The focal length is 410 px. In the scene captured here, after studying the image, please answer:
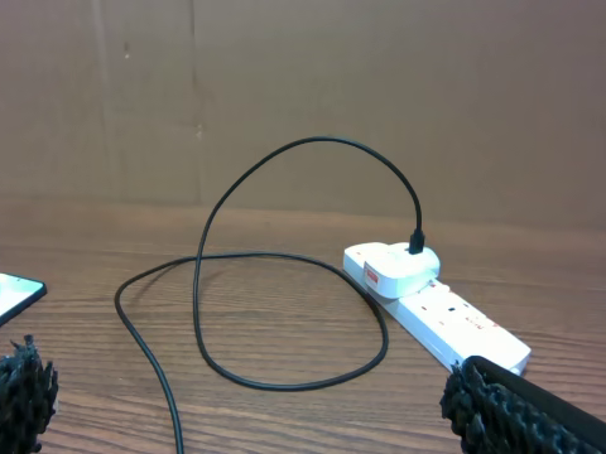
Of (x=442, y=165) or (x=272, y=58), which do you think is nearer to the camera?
(x=272, y=58)

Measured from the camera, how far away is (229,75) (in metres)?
0.56

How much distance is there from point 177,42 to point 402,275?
43.0 cm

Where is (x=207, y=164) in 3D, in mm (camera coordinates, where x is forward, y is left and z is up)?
(617, 147, 96)

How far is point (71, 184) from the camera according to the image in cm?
63.7

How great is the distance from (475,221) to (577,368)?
0.30 meters

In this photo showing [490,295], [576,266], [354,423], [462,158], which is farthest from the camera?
[462,158]

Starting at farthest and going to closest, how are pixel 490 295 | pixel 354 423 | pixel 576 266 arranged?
pixel 576 266
pixel 490 295
pixel 354 423

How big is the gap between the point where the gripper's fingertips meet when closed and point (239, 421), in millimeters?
227

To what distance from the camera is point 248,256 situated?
1.651ft

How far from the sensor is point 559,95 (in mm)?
567

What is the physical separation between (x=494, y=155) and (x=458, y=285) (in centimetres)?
23.1

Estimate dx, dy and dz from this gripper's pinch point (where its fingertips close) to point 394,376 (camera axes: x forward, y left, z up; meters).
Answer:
(0.249, -0.084, -0.088)

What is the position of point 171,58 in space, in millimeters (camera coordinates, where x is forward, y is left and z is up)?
(556, 185, 237)

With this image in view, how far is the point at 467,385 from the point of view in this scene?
9.7 cm

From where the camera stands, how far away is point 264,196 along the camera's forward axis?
636 millimetres

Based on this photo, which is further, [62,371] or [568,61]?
[568,61]

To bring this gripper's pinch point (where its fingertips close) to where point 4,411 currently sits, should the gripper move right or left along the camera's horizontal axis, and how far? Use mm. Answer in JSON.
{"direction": "left", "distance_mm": 46}

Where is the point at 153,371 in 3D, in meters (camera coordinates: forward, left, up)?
(0.326, 0.123, -0.119)

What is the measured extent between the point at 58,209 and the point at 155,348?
377mm

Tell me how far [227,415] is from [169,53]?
1.570 feet

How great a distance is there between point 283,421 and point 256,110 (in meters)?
0.42

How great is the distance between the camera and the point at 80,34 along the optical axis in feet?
1.78

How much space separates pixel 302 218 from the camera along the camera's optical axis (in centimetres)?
61.3

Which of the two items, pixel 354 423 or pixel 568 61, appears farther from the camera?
pixel 568 61

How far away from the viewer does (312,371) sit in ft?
1.12

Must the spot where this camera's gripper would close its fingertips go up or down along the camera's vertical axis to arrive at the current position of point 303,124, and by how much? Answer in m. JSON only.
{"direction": "up", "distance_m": 0.182}
